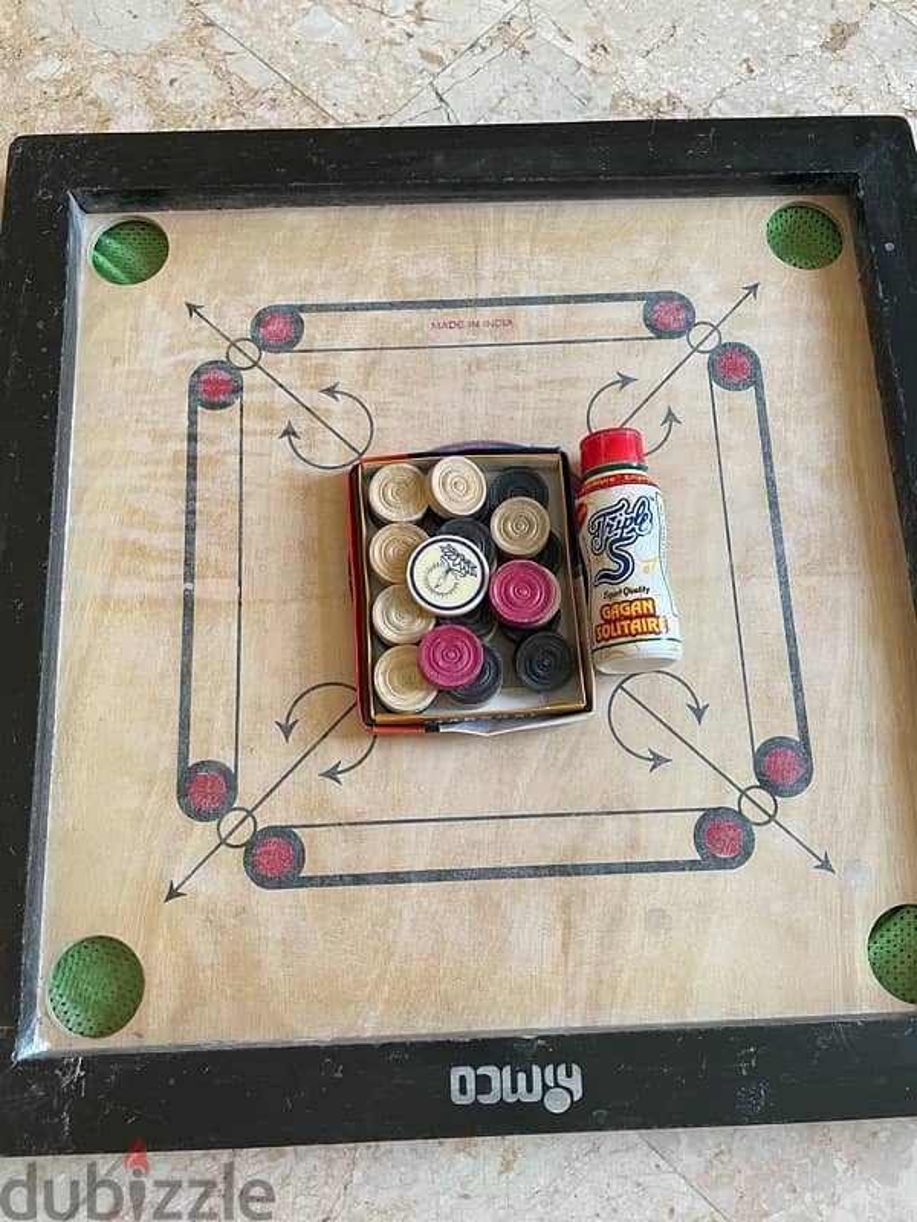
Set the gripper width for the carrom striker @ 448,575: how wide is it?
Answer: 41 millimeters
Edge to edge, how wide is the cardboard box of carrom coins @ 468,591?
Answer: 113 millimeters
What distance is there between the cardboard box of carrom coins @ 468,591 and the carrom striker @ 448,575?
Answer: 13 millimeters
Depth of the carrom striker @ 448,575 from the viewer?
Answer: 857 millimeters
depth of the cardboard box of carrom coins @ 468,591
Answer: 856 millimeters
